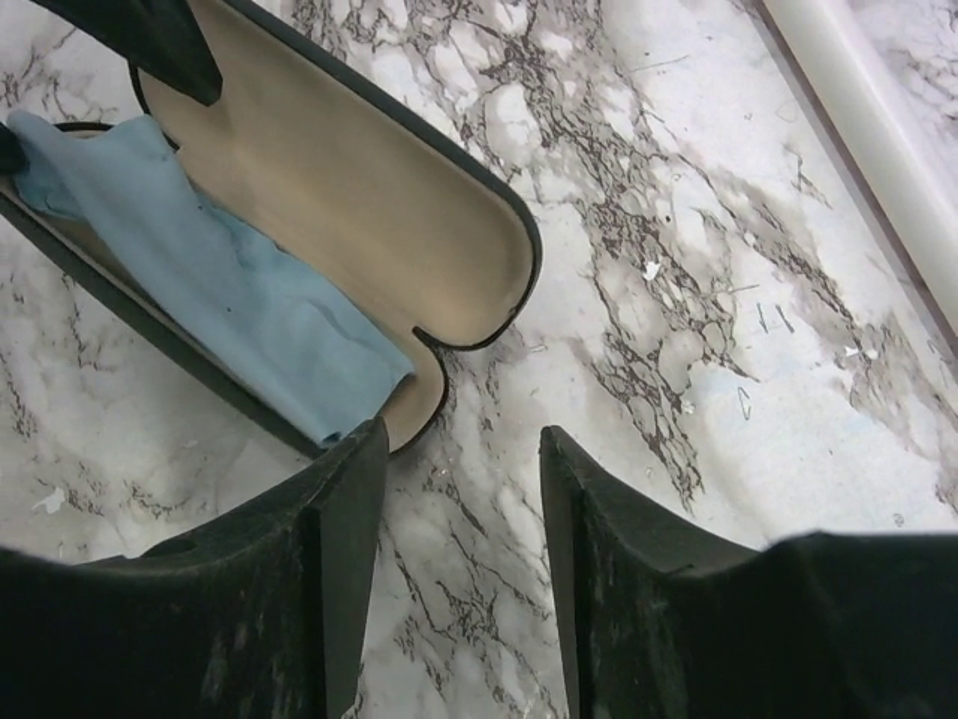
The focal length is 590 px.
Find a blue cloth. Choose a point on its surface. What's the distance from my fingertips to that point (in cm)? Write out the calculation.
Where the fingertips would meet: at (460, 441), depth ~ 14.9 cm
Blue cloth: at (210, 292), depth ~ 18.0 cm
Forward = object depth - fingertip depth = 18.0 - 14.9 = 3.1 cm
Right of the fingertips ~ -7.9 cm
Down from the fingertips ~ -4.1 cm
Distance = sqrt(forward**2 + right**2 + down**2) = sqrt(3.1**2 + (-7.9)**2 + (-4.1)**2) = 9.4 cm
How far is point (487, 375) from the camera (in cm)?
21.2
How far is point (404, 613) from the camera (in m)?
0.187
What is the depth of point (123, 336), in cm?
20.1
